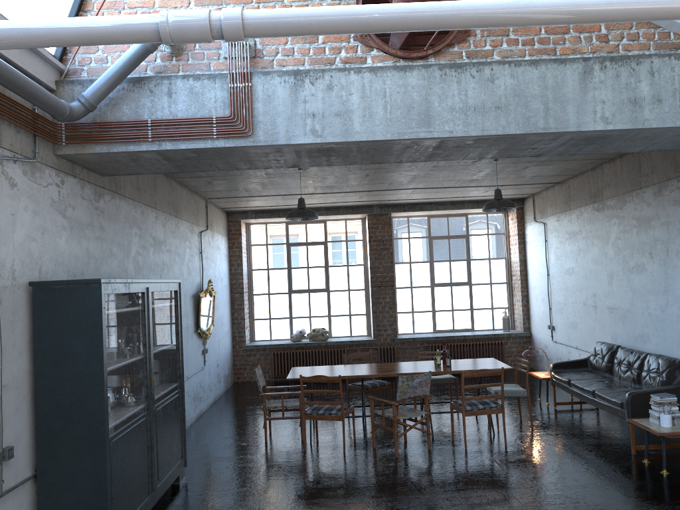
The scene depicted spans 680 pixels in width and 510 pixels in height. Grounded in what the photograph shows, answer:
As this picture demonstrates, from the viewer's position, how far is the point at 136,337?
18.0 feet

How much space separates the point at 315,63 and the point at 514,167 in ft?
16.8

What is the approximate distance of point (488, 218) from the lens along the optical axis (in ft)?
47.2

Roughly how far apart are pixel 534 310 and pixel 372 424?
681 cm

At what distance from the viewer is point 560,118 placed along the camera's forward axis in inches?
207

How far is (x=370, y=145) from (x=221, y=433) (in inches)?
211

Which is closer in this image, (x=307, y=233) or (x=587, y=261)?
(x=587, y=261)

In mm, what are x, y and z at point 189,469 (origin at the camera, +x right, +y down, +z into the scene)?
(-1814, 2590, 7101)

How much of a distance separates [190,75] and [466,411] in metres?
5.13

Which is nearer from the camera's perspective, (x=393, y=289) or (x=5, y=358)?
(x=5, y=358)

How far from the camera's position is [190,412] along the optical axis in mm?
9495

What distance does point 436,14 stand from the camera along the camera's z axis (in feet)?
6.66

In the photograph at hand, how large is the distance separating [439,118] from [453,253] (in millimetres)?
9354

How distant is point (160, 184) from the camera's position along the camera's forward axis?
8396mm

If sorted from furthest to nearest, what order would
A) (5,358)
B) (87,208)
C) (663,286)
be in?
1. (663,286)
2. (87,208)
3. (5,358)

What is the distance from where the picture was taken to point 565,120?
5.25 m

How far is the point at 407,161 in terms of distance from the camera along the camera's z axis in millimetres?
6272

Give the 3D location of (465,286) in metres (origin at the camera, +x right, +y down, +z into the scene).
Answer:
(3.06, 0.77, 14.30)

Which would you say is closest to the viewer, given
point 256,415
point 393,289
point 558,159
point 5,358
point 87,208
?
point 5,358

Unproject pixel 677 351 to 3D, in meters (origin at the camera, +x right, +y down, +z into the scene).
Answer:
(4.37, 1.25, 7.63)

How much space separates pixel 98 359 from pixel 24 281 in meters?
0.85

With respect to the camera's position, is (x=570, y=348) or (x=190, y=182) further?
(x=570, y=348)

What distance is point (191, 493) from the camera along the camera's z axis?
6.29m
